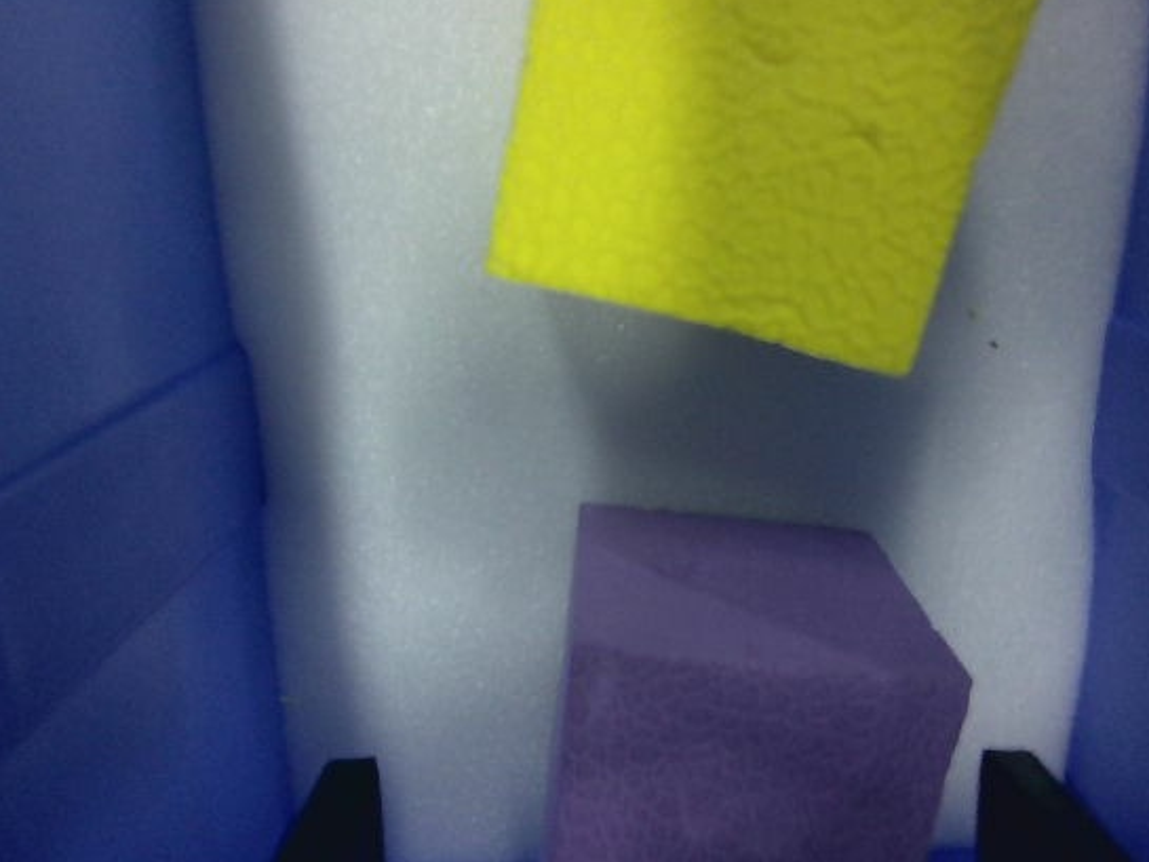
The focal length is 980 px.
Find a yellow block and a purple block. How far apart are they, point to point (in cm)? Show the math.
Yellow block: pixel (772, 133), depth ≈ 12.0 cm
Purple block: pixel (751, 730), depth ≈ 14.6 cm
Difference in the image plane ≈ 8.2 cm
Depth difference = 14.6 - 12.0 = 2.6 cm
Distance = √(difference in the image plane² + depth difference²) = √(8.2² + 2.6²) = 8.6 cm
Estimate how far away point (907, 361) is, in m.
0.13
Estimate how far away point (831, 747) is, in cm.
14.6
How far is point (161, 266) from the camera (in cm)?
16.4
